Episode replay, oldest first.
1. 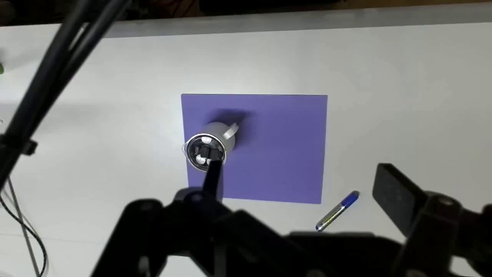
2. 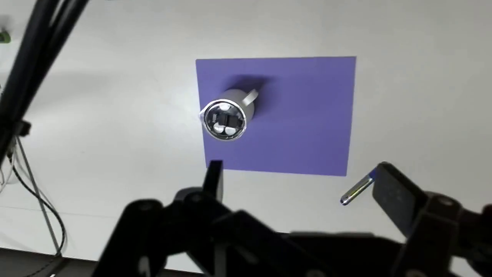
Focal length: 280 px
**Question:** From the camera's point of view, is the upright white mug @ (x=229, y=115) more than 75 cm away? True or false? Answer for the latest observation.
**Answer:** False

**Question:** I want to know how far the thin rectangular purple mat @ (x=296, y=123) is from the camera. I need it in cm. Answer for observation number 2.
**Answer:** Around 61.2 cm

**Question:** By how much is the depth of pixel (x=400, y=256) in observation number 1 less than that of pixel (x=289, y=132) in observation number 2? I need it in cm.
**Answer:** 54.7 cm

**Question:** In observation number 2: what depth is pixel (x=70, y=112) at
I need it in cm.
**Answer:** Around 70.6 cm

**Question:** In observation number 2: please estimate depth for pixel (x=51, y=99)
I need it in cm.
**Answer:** Around 70.0 cm

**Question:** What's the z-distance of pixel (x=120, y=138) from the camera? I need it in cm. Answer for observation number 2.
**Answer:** Around 70.7 cm

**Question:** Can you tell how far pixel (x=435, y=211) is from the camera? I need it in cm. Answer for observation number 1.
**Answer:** Around 10.8 cm

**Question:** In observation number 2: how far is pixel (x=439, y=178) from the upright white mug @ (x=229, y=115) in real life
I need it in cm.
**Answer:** Around 46.4 cm

